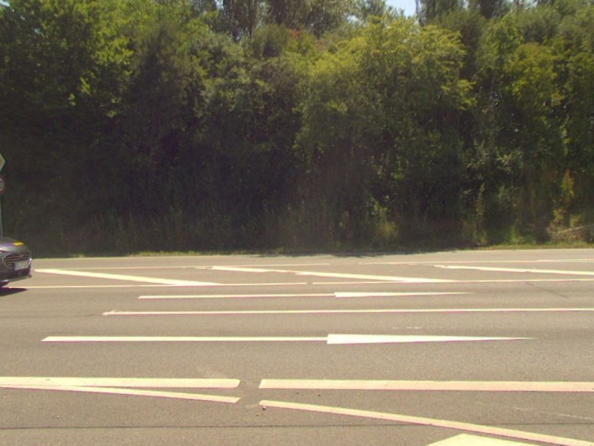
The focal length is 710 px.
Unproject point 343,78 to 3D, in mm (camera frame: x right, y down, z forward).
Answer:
(1437, -4398, 22242)

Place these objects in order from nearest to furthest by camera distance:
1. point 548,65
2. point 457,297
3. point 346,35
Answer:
point 457,297
point 548,65
point 346,35

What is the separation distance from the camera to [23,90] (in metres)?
24.8

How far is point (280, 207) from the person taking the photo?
2432cm

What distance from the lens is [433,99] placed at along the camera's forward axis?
21686mm

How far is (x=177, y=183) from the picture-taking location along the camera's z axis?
24.4 metres

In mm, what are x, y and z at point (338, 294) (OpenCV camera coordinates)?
(602, 1034, 10865)

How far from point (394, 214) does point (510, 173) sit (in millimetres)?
3976

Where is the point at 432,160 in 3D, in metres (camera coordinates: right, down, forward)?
(4.43, -2.04, 23.93)

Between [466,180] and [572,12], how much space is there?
9489 millimetres

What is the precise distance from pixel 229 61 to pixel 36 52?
21.3ft

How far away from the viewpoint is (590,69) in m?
24.2

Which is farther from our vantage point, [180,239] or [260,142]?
[260,142]

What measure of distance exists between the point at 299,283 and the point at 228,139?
39.7 ft

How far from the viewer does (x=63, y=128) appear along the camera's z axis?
23731 mm

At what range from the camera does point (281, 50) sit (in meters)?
25.3

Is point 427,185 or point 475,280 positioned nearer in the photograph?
point 475,280

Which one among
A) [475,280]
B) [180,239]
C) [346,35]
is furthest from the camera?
[346,35]

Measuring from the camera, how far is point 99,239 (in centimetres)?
2359

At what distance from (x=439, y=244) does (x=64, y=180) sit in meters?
13.2

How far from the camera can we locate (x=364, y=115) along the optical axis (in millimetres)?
21963

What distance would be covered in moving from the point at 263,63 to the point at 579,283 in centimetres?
1530
